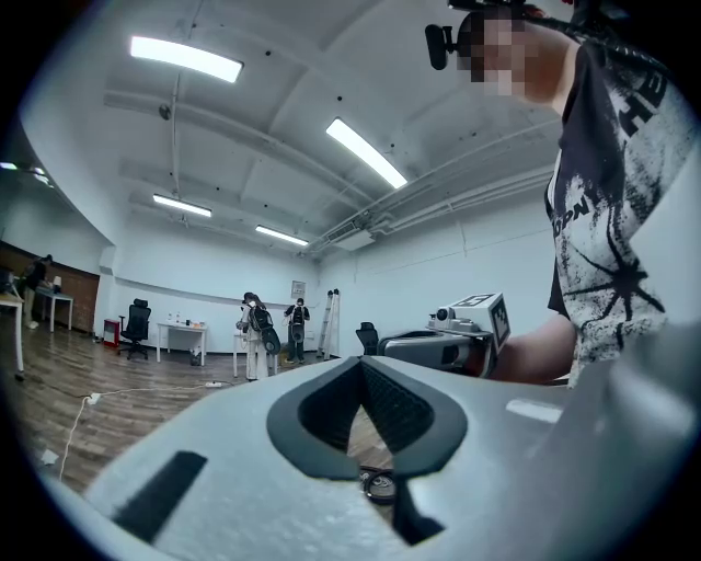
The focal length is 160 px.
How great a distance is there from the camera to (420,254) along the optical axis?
3.027 metres

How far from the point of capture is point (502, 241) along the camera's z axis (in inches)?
78.18

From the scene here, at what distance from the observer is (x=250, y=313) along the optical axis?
2.396 metres

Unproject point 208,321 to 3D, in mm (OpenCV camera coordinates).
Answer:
(-3592, 1070, 3195)

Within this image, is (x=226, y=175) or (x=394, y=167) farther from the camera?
(x=226, y=175)

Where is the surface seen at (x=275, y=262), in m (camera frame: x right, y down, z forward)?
(-2.376, -0.462, 4.615)

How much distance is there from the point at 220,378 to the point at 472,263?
4.504m

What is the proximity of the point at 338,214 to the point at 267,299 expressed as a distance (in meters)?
3.015

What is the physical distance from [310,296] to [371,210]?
3.358 meters

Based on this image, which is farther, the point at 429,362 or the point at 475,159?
the point at 475,159

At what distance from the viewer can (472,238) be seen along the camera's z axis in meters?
2.341

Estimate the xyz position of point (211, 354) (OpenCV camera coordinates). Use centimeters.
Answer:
(-354.9, 189.6, 311.1)

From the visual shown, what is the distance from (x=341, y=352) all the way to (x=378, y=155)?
424.2cm

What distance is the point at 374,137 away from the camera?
6.656ft

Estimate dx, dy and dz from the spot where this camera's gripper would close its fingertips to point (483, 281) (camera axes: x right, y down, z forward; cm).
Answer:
(192.2, -0.6, 202.5)

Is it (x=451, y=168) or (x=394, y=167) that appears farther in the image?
(x=451, y=168)

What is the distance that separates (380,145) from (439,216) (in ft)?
5.392

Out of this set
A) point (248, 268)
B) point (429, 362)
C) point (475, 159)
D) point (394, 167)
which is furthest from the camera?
point (248, 268)

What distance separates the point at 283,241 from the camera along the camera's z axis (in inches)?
176.47

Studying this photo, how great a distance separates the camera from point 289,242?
460.8 cm

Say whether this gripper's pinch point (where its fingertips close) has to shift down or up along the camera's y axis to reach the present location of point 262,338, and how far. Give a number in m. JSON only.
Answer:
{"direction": "down", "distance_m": 0.915}

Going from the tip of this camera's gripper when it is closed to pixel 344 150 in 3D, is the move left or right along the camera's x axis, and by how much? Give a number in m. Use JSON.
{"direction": "left", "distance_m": 0.183}

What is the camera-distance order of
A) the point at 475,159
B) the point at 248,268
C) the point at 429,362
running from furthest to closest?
the point at 248,268 → the point at 475,159 → the point at 429,362

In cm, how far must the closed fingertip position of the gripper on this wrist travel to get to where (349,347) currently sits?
418.7

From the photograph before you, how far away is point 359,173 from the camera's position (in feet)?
8.683

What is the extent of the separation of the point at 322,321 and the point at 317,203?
3334mm

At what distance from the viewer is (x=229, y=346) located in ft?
11.299
